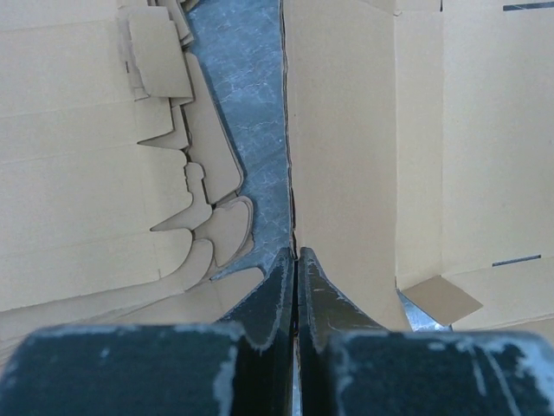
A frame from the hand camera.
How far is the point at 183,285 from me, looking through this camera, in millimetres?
372 millimetres
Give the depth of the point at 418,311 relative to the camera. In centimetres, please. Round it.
34 centimetres
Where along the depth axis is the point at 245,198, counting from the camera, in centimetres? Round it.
38 centimetres
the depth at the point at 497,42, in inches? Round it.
13 inches
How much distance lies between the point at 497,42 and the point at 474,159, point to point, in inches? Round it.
4 inches
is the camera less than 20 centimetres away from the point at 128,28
no
